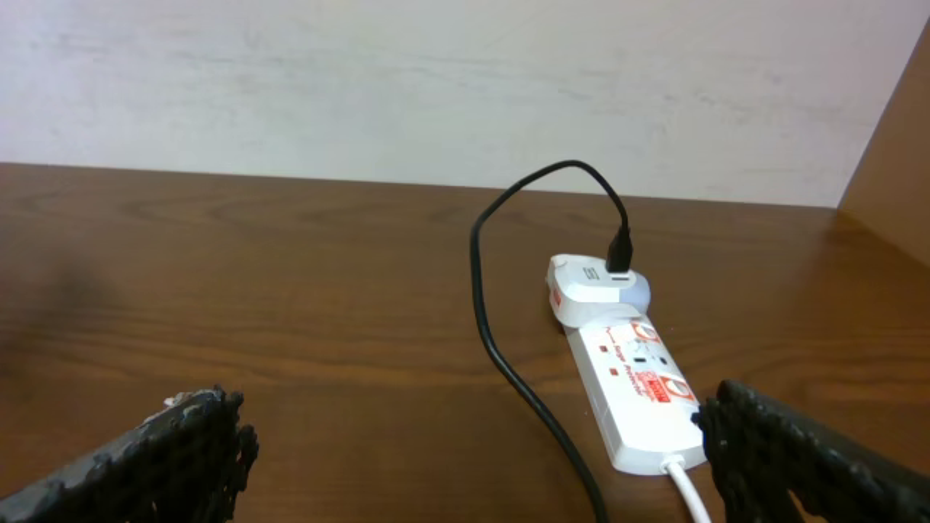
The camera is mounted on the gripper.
How much more must the gripper move forward for its fingers to be level with the white adapter (cm)? around 16.3 centimeters
how much do we shift the wrist sideways to center the fingers on the white adapter
I need it in cm. 11.3 centimeters to the right
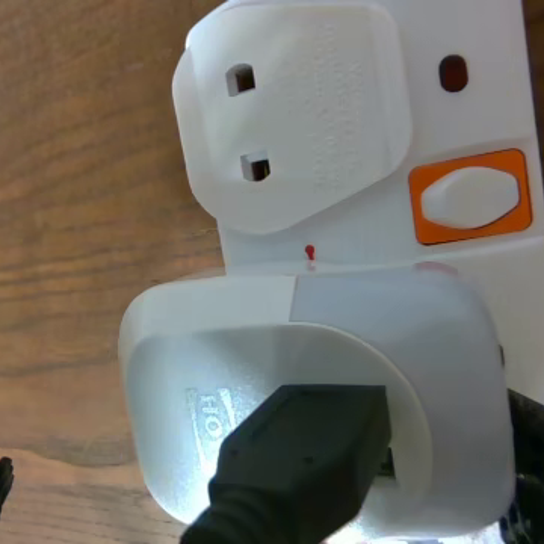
How much more must the gripper move forward for its fingers to be level with the plug at (292,88) (cm)? around 3.2 centimeters
how much do we shift the wrist sideways to center the fingers on the plug at (292,88)
I need it in cm. 1.6 centimeters to the right
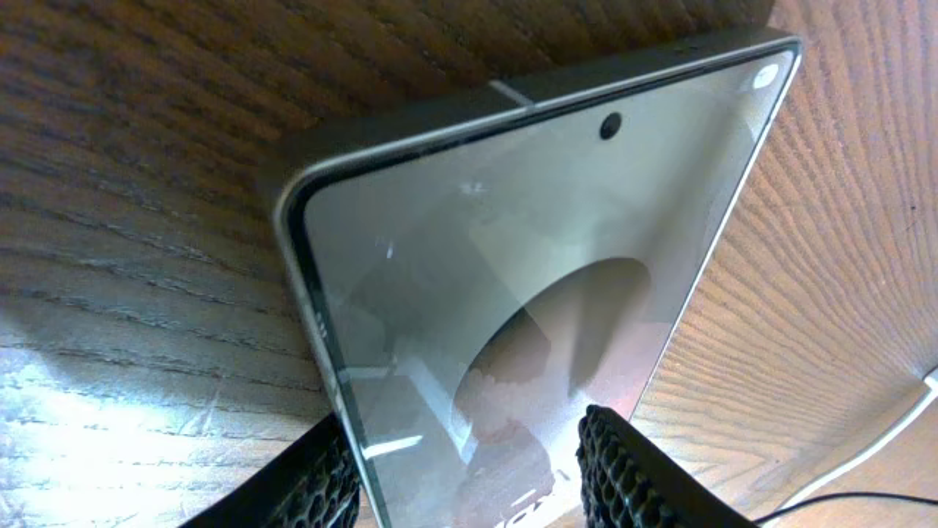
how much do we shift the wrist sideways to center the fingers on the phone
I need it in cm. 0.5 centimeters to the right
